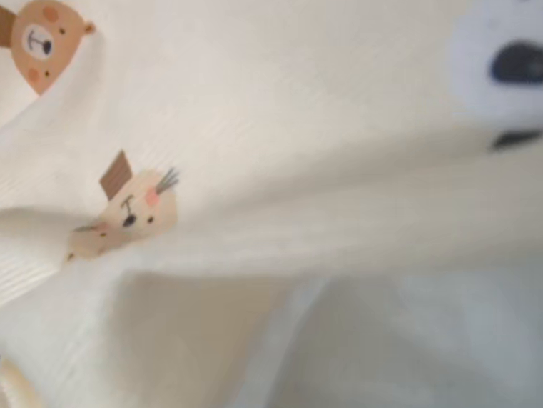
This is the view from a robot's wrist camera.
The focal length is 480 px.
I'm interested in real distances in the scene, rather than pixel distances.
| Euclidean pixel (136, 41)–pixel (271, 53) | 38 millimetres |
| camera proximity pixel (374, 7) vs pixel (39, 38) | Pixel (374, 7) |
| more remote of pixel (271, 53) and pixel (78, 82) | Pixel (78, 82) |
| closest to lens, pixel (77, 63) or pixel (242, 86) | Pixel (242, 86) |
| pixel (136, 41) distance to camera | 109 millimetres |
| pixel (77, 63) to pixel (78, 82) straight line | 5 millimetres |
